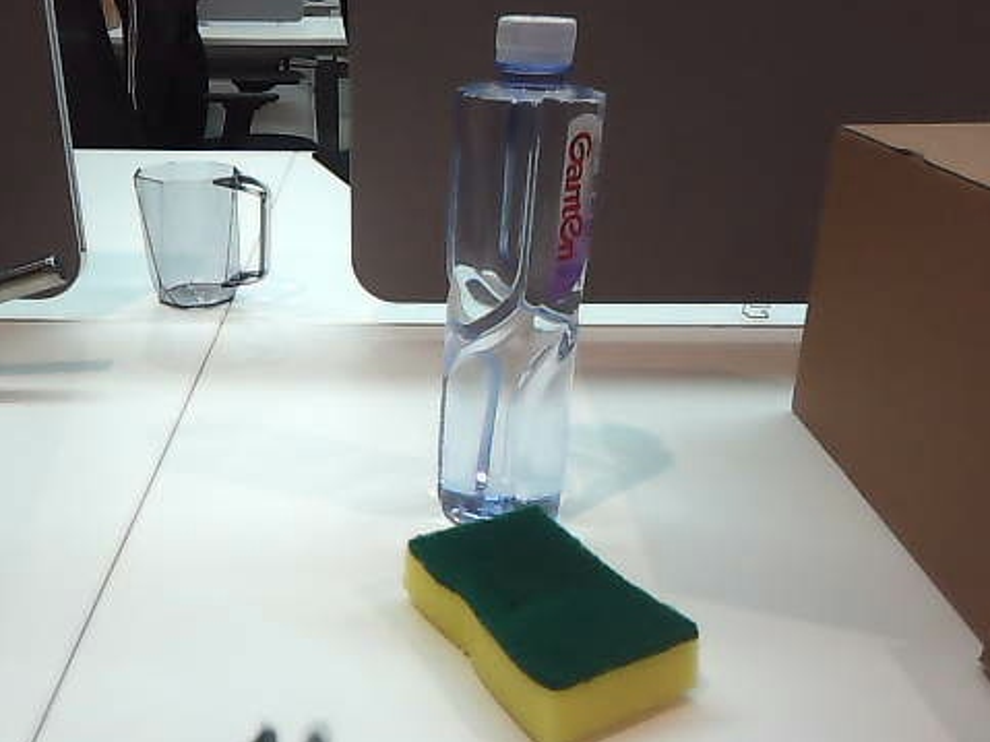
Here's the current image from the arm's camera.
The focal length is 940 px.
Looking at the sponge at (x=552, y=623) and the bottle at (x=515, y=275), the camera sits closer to the sponge.
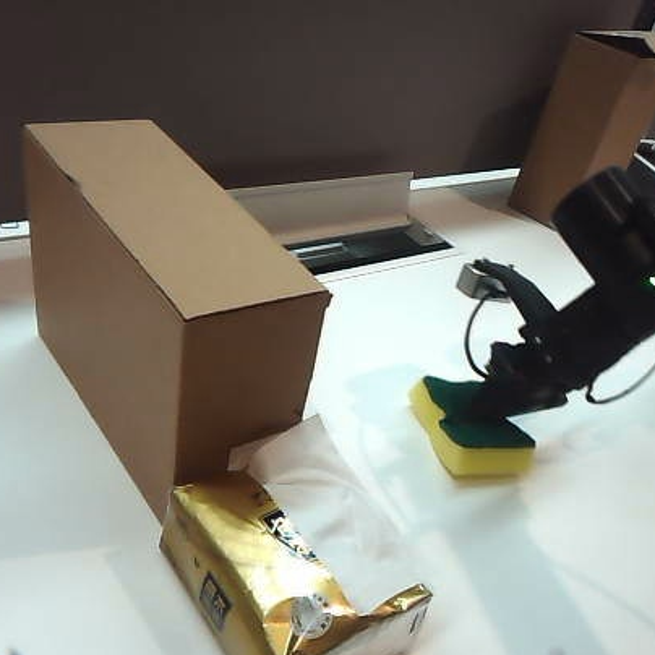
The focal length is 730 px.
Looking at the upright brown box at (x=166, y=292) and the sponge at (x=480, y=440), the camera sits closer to the upright brown box.
